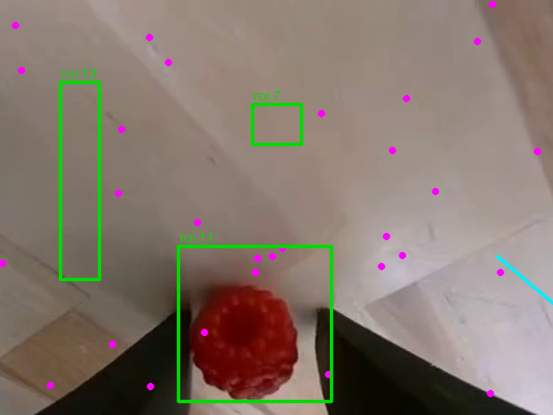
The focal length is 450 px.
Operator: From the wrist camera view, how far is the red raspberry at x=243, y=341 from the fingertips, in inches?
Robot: 0.5
